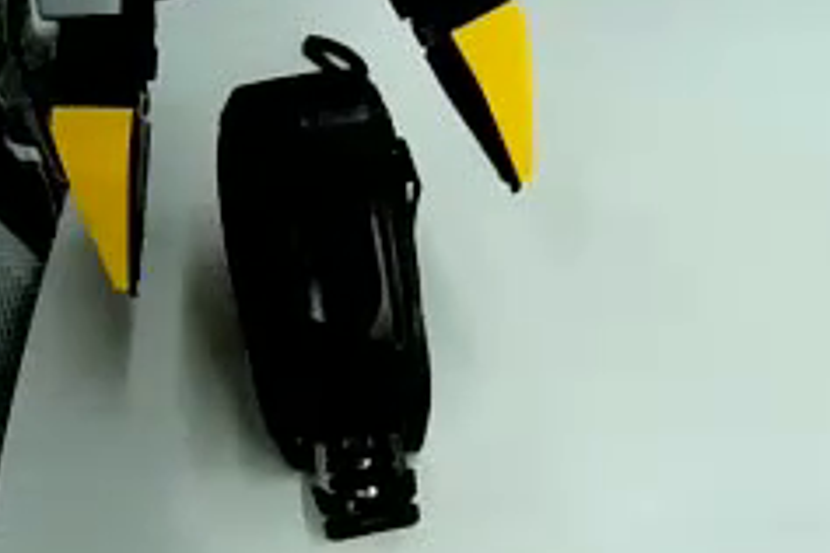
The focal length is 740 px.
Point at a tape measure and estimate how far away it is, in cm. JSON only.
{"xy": [327, 281], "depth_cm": 16.6}
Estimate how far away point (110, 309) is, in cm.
24.7
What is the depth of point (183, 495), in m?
0.189
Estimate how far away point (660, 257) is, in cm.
24.5
